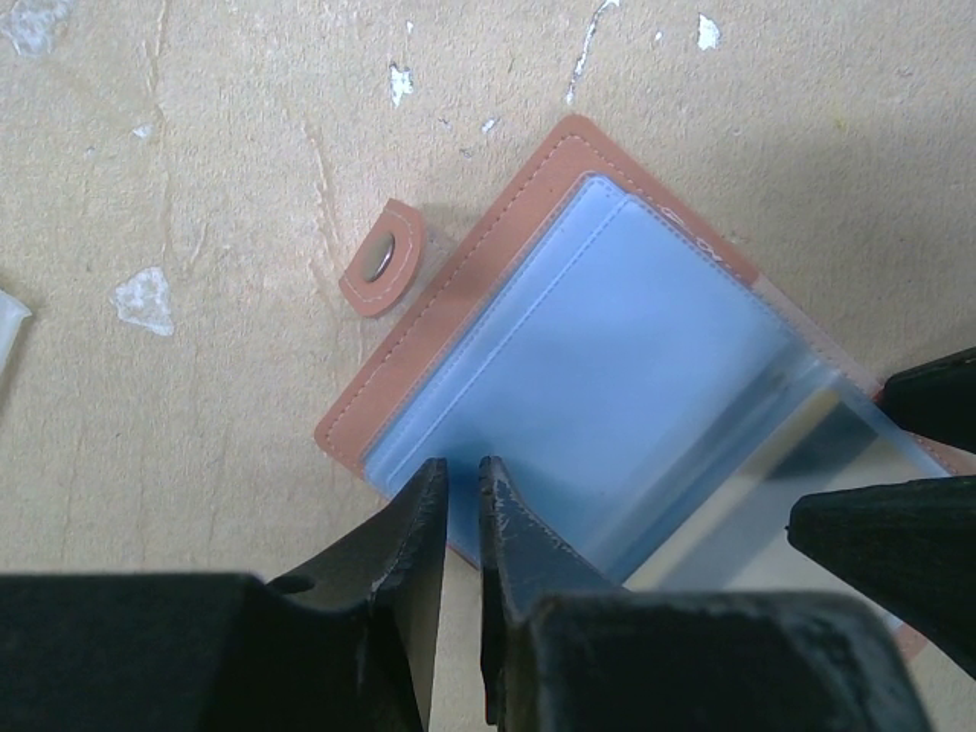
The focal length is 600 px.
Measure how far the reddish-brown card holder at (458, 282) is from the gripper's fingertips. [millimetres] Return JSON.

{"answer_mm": 47}

